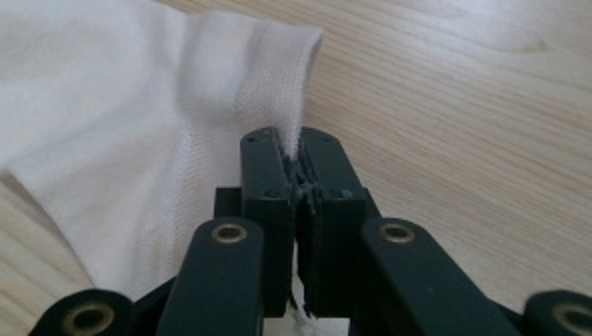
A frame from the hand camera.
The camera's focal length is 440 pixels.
Which has the larger distance to the camera, the spot at x=573, y=97 or the spot at x=115, y=67? The spot at x=573, y=97
Which is further into the scene, the spot at x=387, y=259 or the spot at x=337, y=19? The spot at x=337, y=19
In this picture, how far from the camera is the spot at x=295, y=185? Round it. Approx. 3 in
distance camera the spot at x=563, y=89
Round it. Approx. 7 in
I'd like to know the distance between the spot at x=115, y=67 and the spot at x=399, y=259. Round it. Approx. 4 in
what depth is the spot at x=399, y=259 at
Round it. Approx. 3 in
How far are the spot at x=337, y=19 and the spot at x=387, y=259 from each other? Round it. Approx. 5 in
